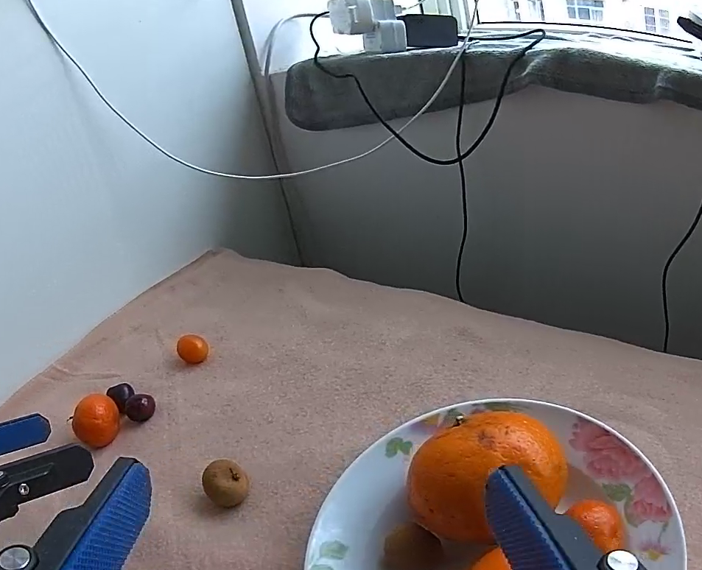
In this image, the depth of pixel (330, 68) is roughly 484 mm.
In camera coordinates, pixel (317, 437) has a depth of 279 mm.
From the lens, pixel (176, 471) is about 267 mm away.
Checking pixel (530, 317) against pixel (353, 474), the one with less depth is pixel (353, 474).
Relative to the camera, pixel (549, 384) sits at a depth of 280 mm.
Pixel (353, 474) and pixel (317, 437) sit about 68 mm from each other.
The distance of pixel (330, 68) from pixel (530, 317) is about 361 mm.
